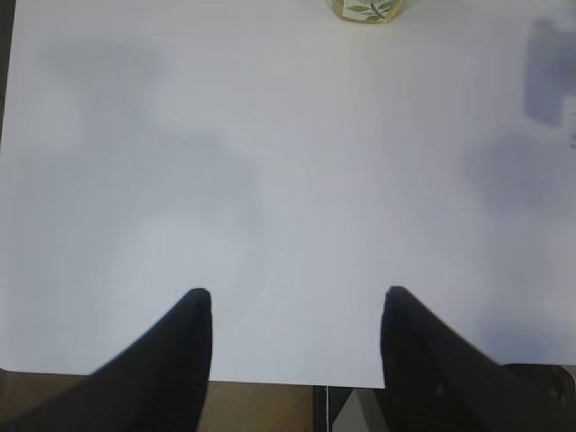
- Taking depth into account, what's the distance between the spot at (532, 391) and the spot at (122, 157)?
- Roughly 37.9 centimetres
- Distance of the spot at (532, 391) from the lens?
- Roughly 7.3 centimetres
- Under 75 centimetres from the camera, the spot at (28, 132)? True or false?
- True
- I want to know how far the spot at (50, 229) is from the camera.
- Roughly 39.2 centimetres
